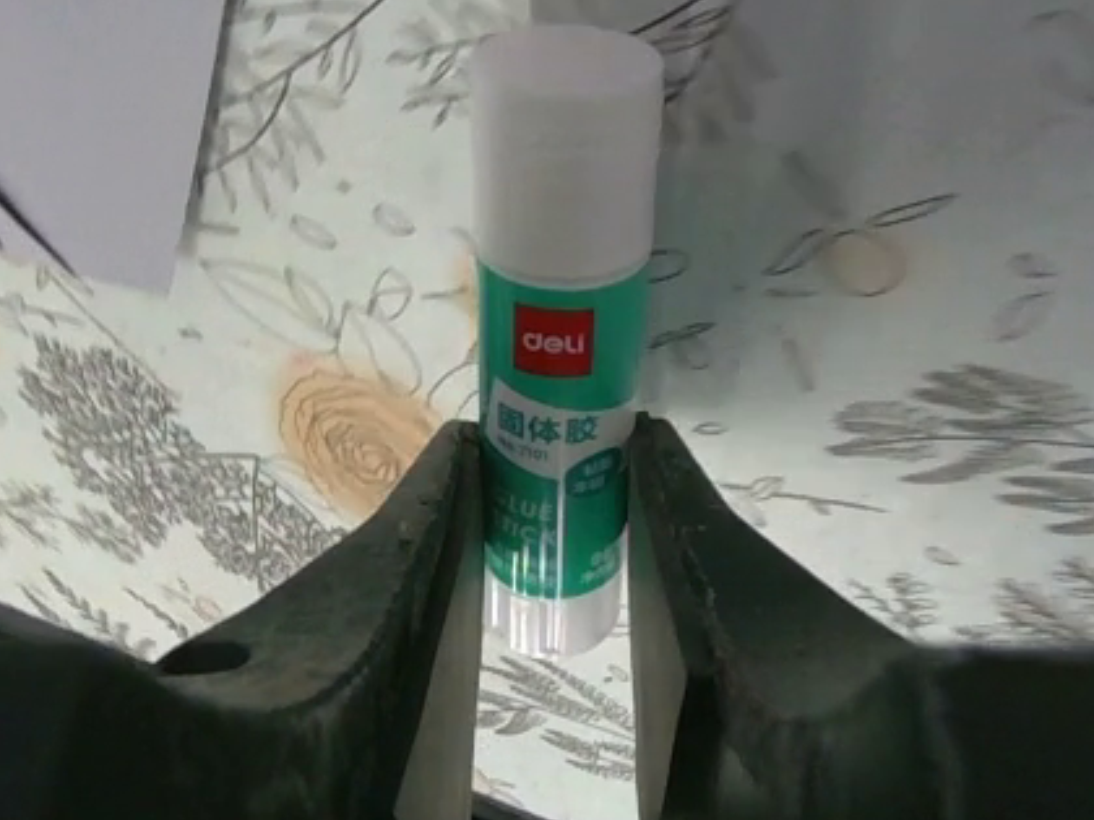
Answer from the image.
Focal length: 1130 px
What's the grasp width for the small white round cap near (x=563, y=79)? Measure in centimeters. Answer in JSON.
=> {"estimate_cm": 1.8}
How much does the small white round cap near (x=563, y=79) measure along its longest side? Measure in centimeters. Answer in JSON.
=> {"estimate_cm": 2.6}
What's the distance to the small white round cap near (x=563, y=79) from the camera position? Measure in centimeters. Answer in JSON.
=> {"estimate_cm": 10.7}
